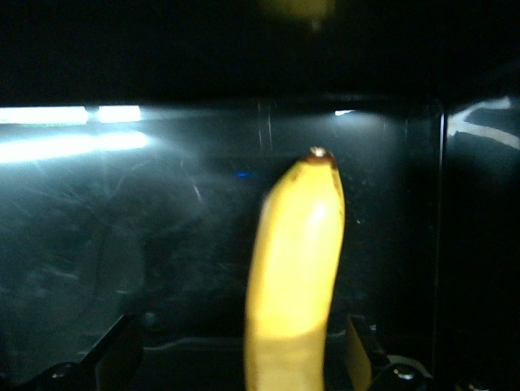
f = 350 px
1. How far must the arm move sideways so the gripper is aligned with the banana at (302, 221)? Roughly is fine.
right 25 millimeters
2. image from the wrist: is it up or down to get on the banana
up
